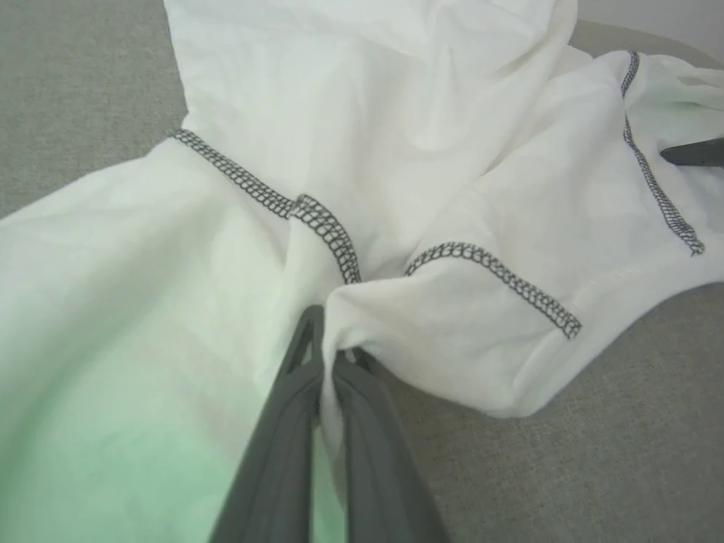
Am I right that the spot at [662, 246] is closer to the camera than the spot at [293, 136], or not?
[1] No
[2] Yes
[1] No
In terms of distance from the camera, does the spot at [667, 316] exceed the spot at [667, 445]?
[1] No
[2] Yes
[2] Yes
What depth would a depth sensor at the camera report for the spot at [228, 59]?
[1] 165 millimeters
[2] 248 millimeters
[1] 165 millimeters
Camera distance of the spot at [640, 486]?
[1] 136 millimeters
[2] 245 millimeters
[1] 136 millimeters
Where along the depth axis is the spot at [674, 418], counting from the camera?
[1] 152 millimeters
[2] 99 millimeters
[1] 152 millimeters
Quick check: how far is the spot at [640, 486] from the spot at [293, 136]?
[1] 88 millimeters
[2] 185 millimeters
[2] 185 millimeters
